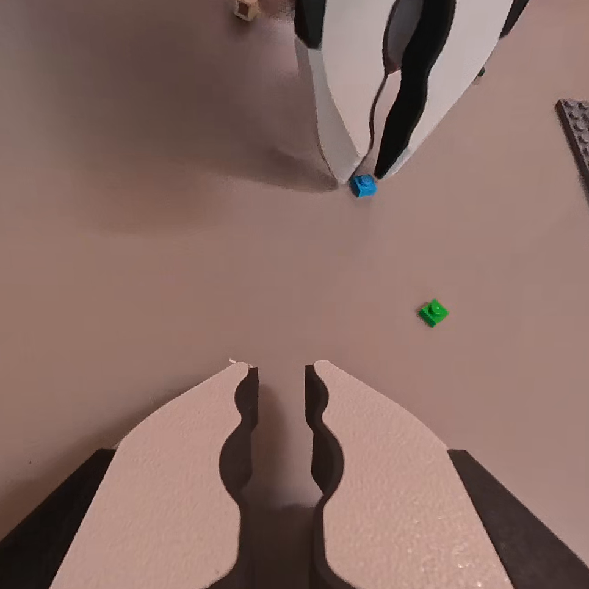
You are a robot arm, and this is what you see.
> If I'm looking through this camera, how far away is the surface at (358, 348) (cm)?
17.6 centimeters
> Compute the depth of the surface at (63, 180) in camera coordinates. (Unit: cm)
19.0 centimeters
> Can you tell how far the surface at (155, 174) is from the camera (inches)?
7.9 inches
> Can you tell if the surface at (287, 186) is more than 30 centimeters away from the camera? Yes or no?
No
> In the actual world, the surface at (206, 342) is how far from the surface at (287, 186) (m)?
0.079 meters
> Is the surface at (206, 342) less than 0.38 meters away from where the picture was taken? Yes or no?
Yes
